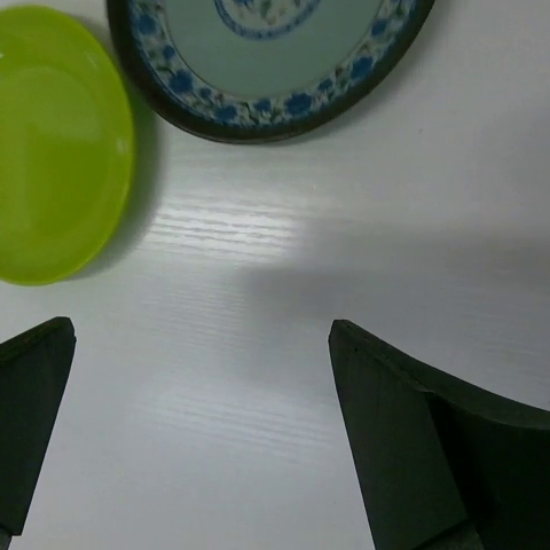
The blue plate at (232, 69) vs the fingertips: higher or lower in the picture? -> Higher.
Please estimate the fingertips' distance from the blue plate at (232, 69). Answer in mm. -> 132 mm.
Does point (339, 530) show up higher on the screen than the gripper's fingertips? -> No.
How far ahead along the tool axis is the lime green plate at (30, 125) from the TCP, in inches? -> 5.9 in.
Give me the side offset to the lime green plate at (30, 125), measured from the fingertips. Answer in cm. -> 10.3 cm left.
